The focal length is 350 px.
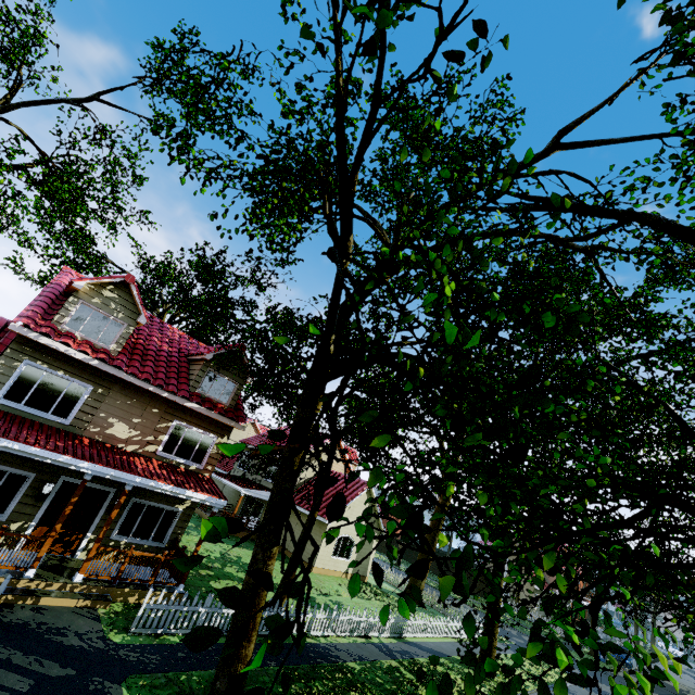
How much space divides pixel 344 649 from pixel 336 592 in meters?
7.84

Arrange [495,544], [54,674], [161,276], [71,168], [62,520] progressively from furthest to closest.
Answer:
[161,276] > [71,168] > [62,520] > [54,674] > [495,544]

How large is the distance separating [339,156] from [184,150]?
6687 millimetres

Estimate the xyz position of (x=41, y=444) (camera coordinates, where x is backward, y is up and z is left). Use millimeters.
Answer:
(-9688, -2709, 8522)

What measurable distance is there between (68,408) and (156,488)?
3.95 meters

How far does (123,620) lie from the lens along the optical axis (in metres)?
9.84

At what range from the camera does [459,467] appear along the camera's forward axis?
6.07 metres

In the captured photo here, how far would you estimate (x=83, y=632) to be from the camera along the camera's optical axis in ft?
28.6

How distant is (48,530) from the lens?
11070 mm

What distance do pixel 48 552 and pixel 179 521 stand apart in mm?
3956

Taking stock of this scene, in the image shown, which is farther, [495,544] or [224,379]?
[224,379]

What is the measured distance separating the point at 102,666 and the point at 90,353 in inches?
336

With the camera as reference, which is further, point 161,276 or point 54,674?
point 161,276

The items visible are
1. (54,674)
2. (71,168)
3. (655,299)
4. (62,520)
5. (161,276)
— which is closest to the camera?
(54,674)

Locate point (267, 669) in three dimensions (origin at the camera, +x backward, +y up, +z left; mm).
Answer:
(-10234, -9483, 2351)

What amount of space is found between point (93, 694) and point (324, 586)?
624 inches

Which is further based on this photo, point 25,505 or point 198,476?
point 198,476

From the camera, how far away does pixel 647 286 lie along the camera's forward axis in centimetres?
1369

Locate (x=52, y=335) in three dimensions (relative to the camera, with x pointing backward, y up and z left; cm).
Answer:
(-1096, 39, 930)

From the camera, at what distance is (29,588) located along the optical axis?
9234 mm

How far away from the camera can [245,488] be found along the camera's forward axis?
82.8ft

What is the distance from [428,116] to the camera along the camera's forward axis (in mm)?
3730

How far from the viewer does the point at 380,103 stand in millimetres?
3766
